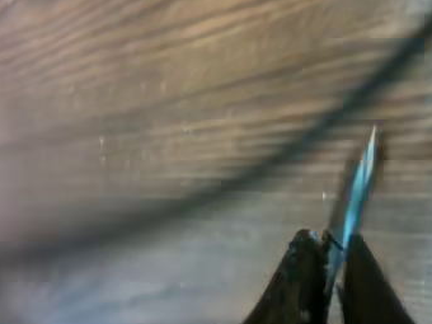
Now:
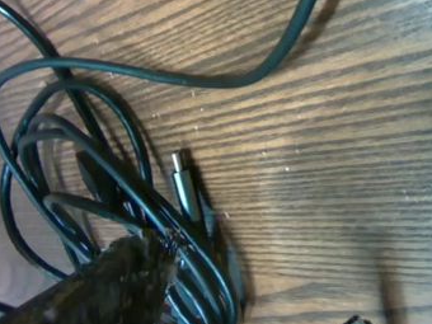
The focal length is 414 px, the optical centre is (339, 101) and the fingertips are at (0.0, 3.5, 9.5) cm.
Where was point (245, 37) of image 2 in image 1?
[289, 60]
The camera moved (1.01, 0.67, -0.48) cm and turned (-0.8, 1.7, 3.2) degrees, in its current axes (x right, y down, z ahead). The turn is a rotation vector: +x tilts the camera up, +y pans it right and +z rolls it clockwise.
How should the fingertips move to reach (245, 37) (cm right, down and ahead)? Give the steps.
Match in image 1: (289, 60)
Lens distortion: small
Without the rotation = (289, 60) rotated by (0.8, -1.7, -3.2) degrees = (274, 57)
Shift in x = 274 - 245 = 29 px
Pixels from centre = 274 - 339 = -65 px
Depth = (focal length × move right - pixels from centre × move ahead) / shift = (414 × 1.01 - (-65) × (-0.48)) / 29 = (418.14 - 31.2) / 29 = 386.94 / 29 = 13.3 cm
Right of the camera = (x - centre x) × depth / focal length = (245 - 339) × 13.3 / 414 = -3.0 cm
Down from the camera = (y - centre y) × depth / focal length = (37 - 101) × 13.3 / 414 = -2.1 cm
Offset = (right, down, depth) - fingertips = (-3.0, -2.1, 13.3) - (0.0, 3.5, 9.5) = (-3.0, -5.6, 3.8) cm
Between the fingers? no
